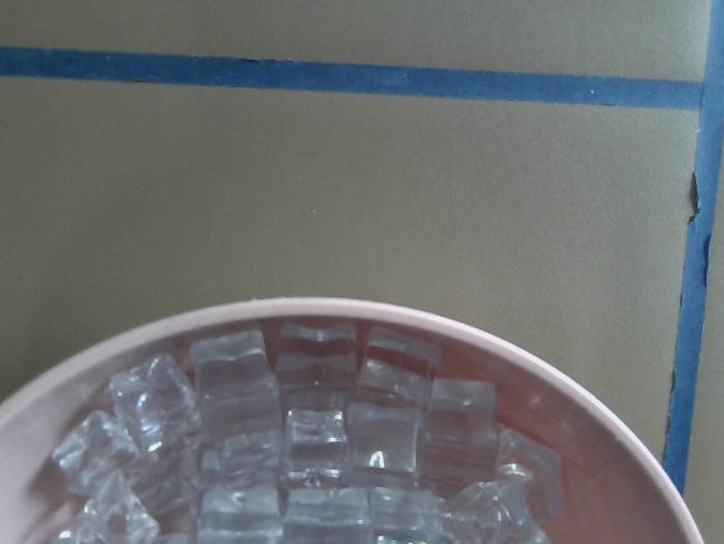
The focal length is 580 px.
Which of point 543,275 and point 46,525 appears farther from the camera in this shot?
point 543,275

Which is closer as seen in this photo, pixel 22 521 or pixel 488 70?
pixel 22 521

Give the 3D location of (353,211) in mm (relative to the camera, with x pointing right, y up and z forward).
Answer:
(-3, 22, 216)

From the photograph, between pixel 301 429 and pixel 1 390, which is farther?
pixel 1 390

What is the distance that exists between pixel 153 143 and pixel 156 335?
0.11m

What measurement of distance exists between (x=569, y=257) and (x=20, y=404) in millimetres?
184

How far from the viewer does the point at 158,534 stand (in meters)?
0.18

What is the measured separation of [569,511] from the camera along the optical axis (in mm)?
182

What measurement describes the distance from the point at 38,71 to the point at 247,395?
13.6 centimetres

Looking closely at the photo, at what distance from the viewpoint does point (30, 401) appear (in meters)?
0.12

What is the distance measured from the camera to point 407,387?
0.581ft

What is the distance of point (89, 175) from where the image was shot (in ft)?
0.69

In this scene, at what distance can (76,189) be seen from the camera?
21.0 centimetres

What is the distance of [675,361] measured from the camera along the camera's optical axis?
0.754 ft

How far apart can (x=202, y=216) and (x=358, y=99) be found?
0.07 metres

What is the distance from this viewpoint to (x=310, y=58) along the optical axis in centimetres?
20.8

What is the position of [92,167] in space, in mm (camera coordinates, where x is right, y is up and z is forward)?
(-96, 37, 209)

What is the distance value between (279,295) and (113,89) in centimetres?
9.3

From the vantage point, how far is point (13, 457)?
0.15 metres

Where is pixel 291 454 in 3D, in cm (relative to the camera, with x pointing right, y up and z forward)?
(-2.1, -5.4, 17.4)

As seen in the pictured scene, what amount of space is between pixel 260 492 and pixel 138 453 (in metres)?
0.04
